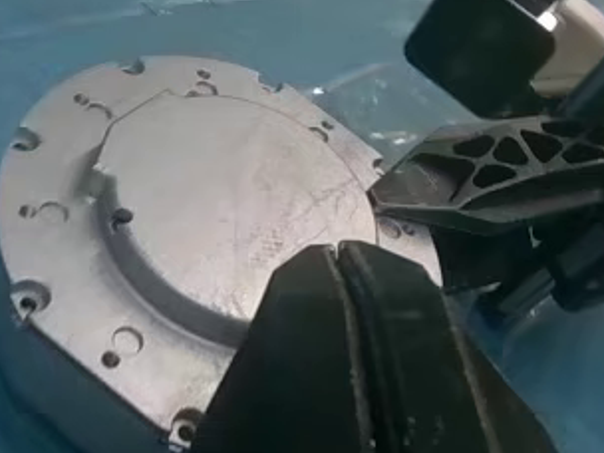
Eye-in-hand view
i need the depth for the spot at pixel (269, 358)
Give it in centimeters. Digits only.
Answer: 7.2
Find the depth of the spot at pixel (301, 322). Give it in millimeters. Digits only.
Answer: 75
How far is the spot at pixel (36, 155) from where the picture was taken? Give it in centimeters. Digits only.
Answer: 14.4
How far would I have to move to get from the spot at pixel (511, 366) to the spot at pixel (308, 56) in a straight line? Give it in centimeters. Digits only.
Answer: 15.5
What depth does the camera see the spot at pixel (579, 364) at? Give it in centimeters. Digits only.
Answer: 26.2
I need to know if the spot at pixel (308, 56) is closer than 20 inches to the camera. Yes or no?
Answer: Yes
